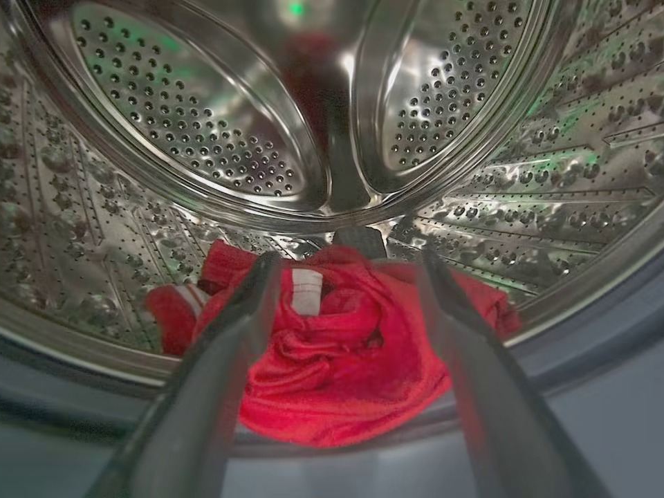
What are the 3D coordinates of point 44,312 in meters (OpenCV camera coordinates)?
(-0.133, 0.030, 0.163)

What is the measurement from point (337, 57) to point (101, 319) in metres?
0.320

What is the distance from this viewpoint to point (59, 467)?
131mm

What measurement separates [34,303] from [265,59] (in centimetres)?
30.2

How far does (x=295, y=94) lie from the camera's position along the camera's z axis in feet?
1.247

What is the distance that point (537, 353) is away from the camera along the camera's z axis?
170 mm

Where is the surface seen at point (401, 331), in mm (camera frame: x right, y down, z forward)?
(39, 46, 189)

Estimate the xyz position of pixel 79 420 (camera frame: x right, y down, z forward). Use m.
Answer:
(-0.108, 0.074, 0.150)

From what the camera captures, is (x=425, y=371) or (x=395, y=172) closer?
(x=425, y=371)

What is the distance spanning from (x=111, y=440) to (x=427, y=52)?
408mm

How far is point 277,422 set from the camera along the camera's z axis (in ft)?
0.592

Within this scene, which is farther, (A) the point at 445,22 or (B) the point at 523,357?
(A) the point at 445,22

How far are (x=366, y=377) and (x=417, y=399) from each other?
0.028m

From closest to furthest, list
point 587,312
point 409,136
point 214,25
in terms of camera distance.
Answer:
1. point 587,312
2. point 214,25
3. point 409,136

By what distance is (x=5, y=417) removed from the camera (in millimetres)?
129

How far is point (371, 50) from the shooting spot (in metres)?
0.352

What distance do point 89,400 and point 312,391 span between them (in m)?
0.101

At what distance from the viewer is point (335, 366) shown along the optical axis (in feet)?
0.618

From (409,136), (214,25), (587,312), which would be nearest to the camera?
(587,312)

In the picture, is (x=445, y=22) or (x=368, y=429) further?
(x=445, y=22)

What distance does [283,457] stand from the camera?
0.584 feet

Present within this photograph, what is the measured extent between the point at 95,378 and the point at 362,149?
348 mm

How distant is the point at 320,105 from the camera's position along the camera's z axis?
39.0 centimetres
